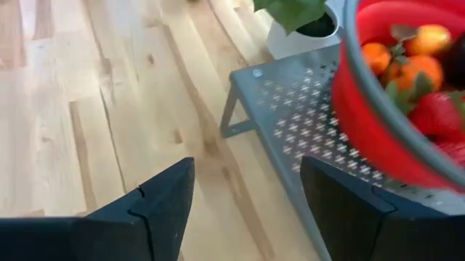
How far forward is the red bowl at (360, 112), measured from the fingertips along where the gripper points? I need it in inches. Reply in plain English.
The approach-axis offset between the TCP and the red bowl at (360, 112) is 2.0 inches.
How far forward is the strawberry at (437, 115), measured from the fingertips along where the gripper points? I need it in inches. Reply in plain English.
The approach-axis offset between the TCP and the strawberry at (437, 115) is 2.6 inches.
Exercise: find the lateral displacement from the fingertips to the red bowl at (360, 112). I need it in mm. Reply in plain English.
Laterally, the red bowl at (360, 112) lies away from the gripper tips by 73 millimeters to the right.
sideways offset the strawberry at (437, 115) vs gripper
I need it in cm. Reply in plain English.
Centering the tool tip on the strawberry at (437, 115) calls for a sideways translation of 13.9 centimeters to the right.
